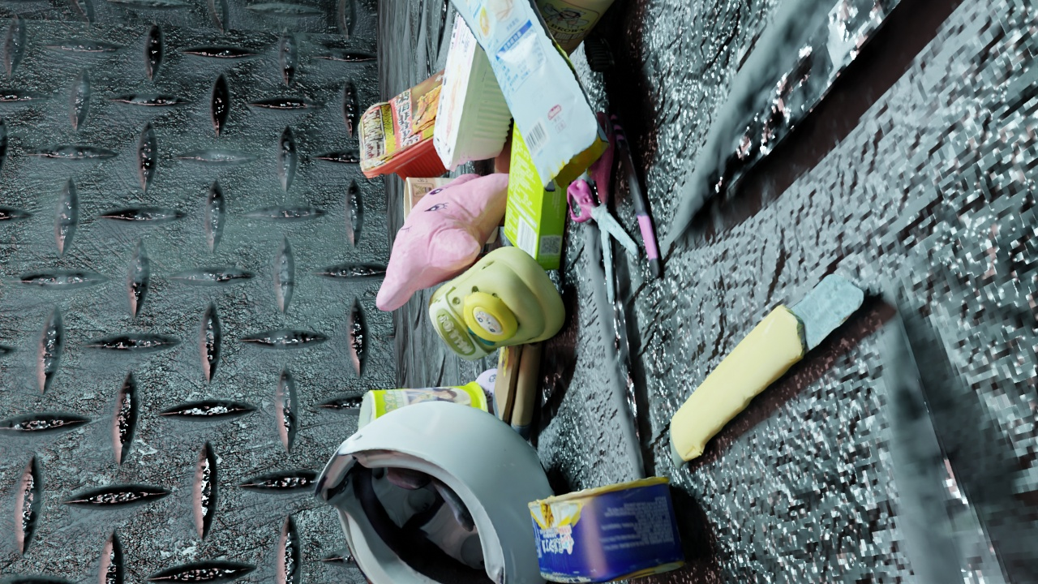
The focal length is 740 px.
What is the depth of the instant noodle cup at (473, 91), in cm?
76.3
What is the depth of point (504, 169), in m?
0.754
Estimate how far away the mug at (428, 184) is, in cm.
89.0
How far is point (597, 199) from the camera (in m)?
0.522
